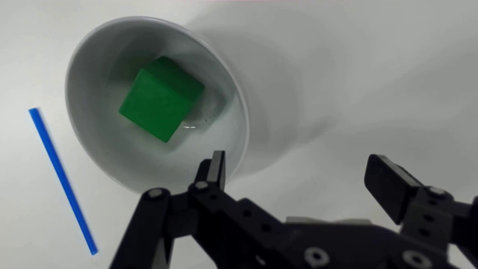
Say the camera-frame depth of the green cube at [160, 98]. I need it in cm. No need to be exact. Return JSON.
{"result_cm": 22}

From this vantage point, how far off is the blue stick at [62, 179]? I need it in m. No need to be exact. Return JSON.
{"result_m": 0.36}

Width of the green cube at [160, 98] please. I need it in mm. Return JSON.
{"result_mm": 53}

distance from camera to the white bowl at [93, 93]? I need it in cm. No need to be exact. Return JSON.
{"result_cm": 23}

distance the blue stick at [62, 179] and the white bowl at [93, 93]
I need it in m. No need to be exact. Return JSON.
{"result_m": 0.20}

